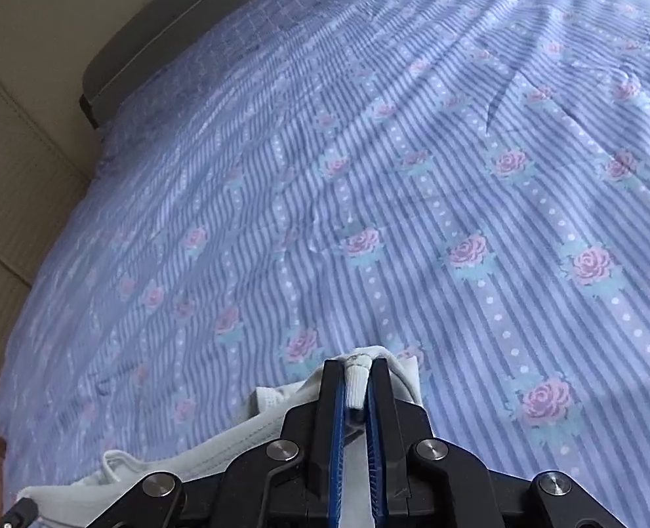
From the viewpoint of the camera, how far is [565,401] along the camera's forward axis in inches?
5.25

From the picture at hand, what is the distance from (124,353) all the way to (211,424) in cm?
14.9

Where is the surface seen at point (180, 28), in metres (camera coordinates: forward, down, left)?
(1.418, -0.984, 0.625)

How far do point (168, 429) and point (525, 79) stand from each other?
36.1 cm

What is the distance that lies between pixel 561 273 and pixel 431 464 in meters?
0.14

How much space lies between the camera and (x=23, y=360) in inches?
21.56

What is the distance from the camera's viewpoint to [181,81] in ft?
3.76

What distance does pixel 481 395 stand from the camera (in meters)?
0.15

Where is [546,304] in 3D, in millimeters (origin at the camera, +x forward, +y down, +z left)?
(162, 19, -99)

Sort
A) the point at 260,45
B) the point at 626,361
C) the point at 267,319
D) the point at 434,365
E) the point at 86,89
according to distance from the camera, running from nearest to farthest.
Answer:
the point at 626,361
the point at 434,365
the point at 267,319
the point at 260,45
the point at 86,89

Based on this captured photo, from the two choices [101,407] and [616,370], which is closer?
[616,370]

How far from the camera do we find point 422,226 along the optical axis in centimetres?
22.7

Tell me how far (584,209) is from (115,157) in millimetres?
1391

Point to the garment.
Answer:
(243, 440)

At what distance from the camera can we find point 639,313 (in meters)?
0.13

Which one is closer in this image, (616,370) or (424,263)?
(616,370)

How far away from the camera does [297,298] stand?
0.25 meters

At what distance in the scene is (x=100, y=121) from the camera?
1.59 m
